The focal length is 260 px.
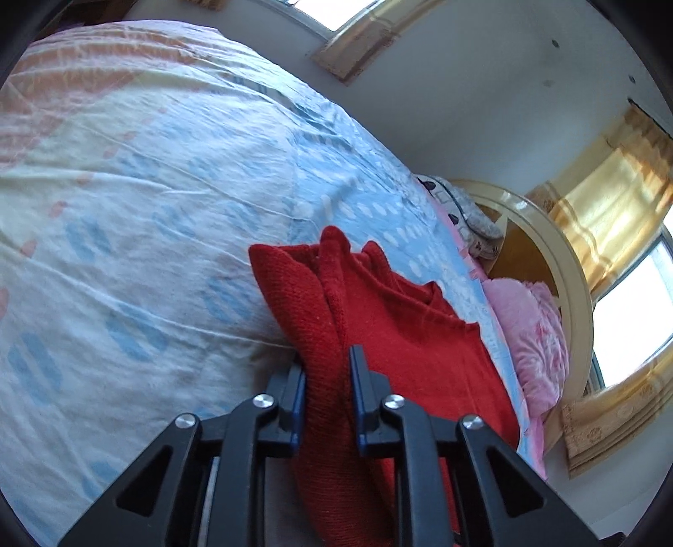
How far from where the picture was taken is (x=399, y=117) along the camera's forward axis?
69.04 inches

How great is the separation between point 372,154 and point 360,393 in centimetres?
80.1

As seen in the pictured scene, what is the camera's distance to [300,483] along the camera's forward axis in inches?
3.49

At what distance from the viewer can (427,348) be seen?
0.247m

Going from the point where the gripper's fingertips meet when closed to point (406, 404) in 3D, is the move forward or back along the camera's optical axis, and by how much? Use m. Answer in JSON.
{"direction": "back", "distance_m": 0.054}

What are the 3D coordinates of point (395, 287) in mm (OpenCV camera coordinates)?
(70, -1, 262)

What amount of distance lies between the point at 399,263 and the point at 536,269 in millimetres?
1250

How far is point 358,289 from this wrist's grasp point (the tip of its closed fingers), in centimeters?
8.9

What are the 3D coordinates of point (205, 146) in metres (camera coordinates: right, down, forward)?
(-0.110, -0.125, 0.186)

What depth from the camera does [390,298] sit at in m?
0.238

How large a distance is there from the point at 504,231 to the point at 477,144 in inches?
35.57

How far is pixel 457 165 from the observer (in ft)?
5.617

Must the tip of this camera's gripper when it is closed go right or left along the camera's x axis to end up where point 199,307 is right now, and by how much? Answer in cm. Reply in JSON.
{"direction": "left", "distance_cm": 6.6}

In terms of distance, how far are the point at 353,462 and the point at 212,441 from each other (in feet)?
0.212

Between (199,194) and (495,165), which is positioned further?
(495,165)

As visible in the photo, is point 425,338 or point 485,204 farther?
point 485,204

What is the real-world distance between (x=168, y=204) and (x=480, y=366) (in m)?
0.431

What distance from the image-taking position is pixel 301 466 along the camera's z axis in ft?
0.301

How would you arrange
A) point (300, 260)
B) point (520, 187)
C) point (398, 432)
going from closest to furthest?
1. point (398, 432)
2. point (300, 260)
3. point (520, 187)

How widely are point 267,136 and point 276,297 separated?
243mm

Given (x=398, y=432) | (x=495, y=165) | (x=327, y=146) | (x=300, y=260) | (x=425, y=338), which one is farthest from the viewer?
(x=495, y=165)

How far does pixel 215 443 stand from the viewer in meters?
0.063

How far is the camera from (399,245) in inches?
15.02

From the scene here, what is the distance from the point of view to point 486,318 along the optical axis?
62.4 centimetres

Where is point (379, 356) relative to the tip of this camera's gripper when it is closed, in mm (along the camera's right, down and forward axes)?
(37, 14, 47)

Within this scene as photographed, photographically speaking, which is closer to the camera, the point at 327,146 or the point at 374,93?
the point at 327,146

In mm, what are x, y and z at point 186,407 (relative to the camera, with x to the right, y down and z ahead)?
(-61, 51, 90)
